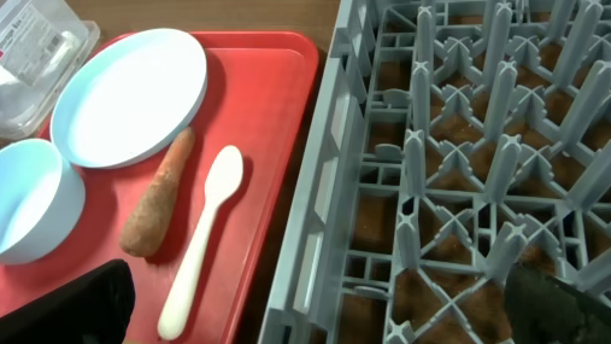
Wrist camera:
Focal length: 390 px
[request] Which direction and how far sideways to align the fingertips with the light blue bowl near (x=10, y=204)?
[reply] left: 30.7cm
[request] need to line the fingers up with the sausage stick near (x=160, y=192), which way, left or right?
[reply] left
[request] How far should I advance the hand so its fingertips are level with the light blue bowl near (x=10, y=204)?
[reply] roughly 24.7cm
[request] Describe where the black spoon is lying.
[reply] The spoon is white or cream rather than black, and it lies on the red tray beside the grey rack.
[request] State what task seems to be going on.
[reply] The robot may be moving dishes and utensils between the tray and the grey dish rack, though no item is being moved yet.
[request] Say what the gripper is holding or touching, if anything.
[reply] The gripper doesn't appear to be holding anything, as its dark fingers are apart with nothing gripped between them.
